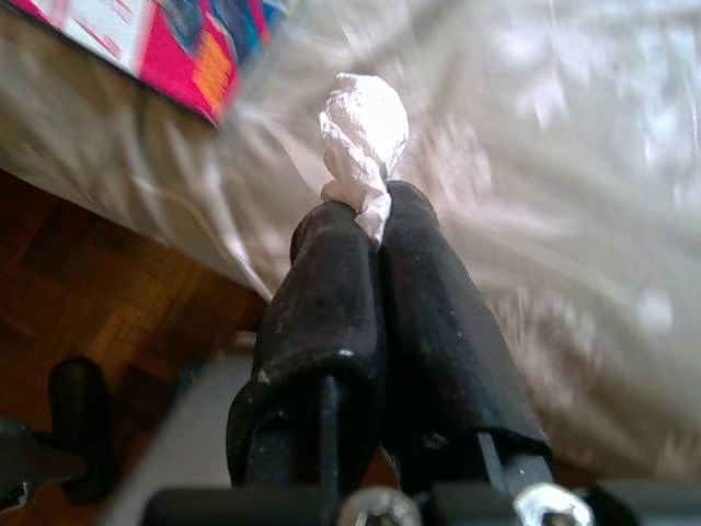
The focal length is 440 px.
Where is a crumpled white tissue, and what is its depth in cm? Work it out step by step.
Pixel: (364, 137)
Edges: (324, 147), (395, 164)
Size in pixels = √((395 − 324)² + (164 − 147)²) = 73 px
Physical size ≈ 1.5 cm
Distance from the camera = focal length × physical size / size in pixels = 440 × 1.5 / 73 = 9.0 cm
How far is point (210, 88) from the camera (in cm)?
23.8
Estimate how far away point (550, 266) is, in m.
0.26
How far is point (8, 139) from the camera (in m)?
0.29
